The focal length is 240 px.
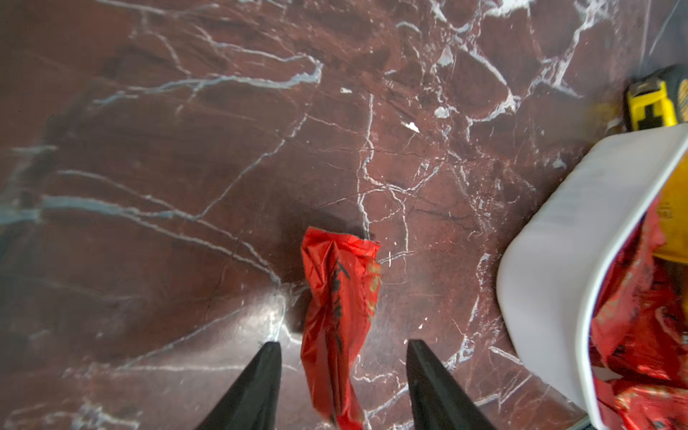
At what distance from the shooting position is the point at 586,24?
21.9 centimetres

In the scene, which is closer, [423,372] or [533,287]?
[423,372]

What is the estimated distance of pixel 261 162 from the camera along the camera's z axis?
0.377ft

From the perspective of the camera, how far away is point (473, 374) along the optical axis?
0.692 ft

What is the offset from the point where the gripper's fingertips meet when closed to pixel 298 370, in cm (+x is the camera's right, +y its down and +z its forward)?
(-2.5, 3.3, 4.2)

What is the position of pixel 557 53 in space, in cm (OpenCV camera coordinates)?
(18.4, -12.9, 20.6)

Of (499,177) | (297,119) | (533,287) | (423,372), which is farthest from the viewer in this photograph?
(499,177)

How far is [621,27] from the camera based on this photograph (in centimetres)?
24.6

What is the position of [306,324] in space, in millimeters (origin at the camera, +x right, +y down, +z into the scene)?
(-18, 51, 120)

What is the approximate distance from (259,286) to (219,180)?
5.2 centimetres

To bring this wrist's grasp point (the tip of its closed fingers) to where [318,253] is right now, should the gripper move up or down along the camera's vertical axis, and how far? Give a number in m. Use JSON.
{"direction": "up", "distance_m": 0.034}

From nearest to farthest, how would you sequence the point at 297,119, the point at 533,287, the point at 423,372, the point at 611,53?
the point at 423,372 < the point at 297,119 < the point at 533,287 < the point at 611,53

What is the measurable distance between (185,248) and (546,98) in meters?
0.28

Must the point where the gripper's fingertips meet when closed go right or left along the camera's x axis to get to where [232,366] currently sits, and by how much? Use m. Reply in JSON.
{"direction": "left", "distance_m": 0.056}

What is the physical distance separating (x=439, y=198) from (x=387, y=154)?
0.05 m

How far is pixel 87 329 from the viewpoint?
0.10m

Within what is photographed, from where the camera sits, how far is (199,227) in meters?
0.11

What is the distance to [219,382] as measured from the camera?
11.9 centimetres

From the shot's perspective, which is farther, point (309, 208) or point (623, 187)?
point (623, 187)

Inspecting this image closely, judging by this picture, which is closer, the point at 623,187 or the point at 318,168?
the point at 318,168

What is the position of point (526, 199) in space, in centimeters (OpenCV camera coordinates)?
(16.2, -1.2, 21.2)

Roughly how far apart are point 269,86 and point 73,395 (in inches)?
5.69

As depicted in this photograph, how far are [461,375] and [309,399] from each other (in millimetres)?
137

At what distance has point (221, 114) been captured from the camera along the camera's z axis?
0.10 meters

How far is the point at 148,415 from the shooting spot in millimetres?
108

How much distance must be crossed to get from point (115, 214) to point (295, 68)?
0.10 m

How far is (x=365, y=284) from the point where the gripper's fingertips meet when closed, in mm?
35
